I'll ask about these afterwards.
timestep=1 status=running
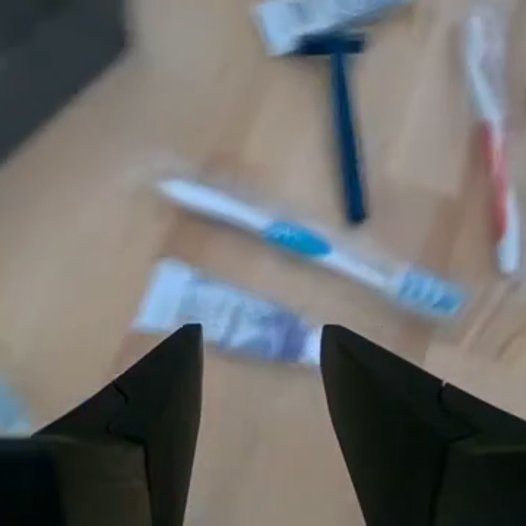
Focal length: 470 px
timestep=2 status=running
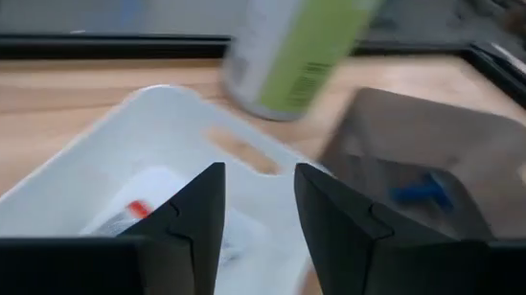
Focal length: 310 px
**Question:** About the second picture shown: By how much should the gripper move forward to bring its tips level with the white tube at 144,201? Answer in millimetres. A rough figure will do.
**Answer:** Approx. 94 millimetres.

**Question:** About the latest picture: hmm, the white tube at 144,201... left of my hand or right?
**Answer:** Left.

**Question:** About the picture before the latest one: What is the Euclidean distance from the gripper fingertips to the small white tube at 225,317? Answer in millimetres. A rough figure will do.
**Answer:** Approx. 119 millimetres.

